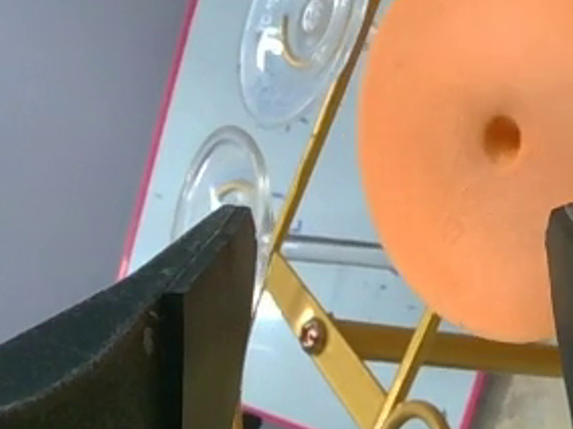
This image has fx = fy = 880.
(1) What is the direct line distance between the spot at pixel (130,185) and the spot at pixel (462,21)? Use centimetres. Leave out the unit.
Solution: 62
(2) Checking: how far is the spot at pixel (468,395) from the spot at pixel (57,302)? Use centimetres. Leave out the unit.
Solution: 36
(3) Which is nearer in depth, the spot at pixel (130,185) or the spot at pixel (462,21)?
Solution: spot at pixel (462,21)
(4) Distance of the spot at pixel (100,330) from the lens? Use centimetres. Leave out the unit.
Solution: 10
(5) Let me know the depth of the spot at pixel (468,395). Use centimetres. Leave out the unit.
Solution: 66
(6) Is the spot at pixel (57,302) less than 62 cm out from the lens? (yes/no)
Solution: no
